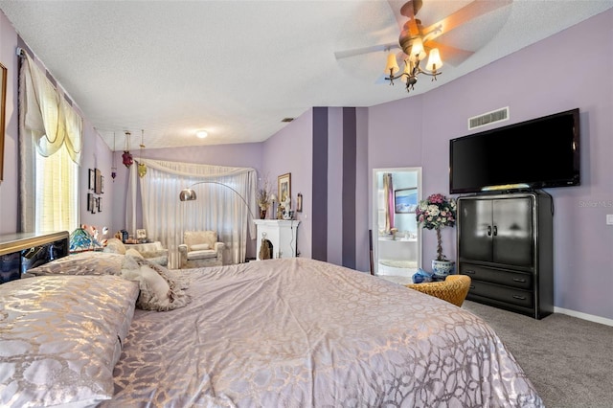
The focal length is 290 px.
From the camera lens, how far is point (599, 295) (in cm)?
296

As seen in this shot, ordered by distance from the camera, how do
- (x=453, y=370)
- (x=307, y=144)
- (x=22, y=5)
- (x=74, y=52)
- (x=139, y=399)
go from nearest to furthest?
(x=139, y=399)
(x=453, y=370)
(x=22, y=5)
(x=74, y=52)
(x=307, y=144)

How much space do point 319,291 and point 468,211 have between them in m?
2.83

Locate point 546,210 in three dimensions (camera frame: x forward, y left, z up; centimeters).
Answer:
(320, -265, -7)

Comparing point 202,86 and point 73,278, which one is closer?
point 73,278

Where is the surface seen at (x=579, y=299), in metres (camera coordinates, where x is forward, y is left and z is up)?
(3.08, -2.91, -1.01)

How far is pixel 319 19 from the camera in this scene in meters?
2.59

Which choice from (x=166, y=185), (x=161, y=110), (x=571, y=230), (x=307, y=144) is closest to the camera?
(x=571, y=230)

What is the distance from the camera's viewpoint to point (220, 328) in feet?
4.22

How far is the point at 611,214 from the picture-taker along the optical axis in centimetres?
289

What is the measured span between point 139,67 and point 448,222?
4277mm

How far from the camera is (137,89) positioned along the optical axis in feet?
11.1

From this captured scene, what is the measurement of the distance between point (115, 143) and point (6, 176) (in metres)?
3.88

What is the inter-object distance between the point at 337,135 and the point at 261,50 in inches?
93.2

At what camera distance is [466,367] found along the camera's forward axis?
3.93ft

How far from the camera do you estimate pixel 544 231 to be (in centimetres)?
315

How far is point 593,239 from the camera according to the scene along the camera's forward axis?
3.00m

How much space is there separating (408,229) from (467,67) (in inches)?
127

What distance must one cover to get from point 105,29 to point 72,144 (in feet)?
4.42

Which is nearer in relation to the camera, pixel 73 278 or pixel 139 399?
pixel 139 399

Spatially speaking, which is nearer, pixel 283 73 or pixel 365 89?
pixel 283 73

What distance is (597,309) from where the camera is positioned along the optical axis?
9.72 ft

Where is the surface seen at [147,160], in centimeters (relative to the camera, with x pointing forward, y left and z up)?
(602, 331, 90)
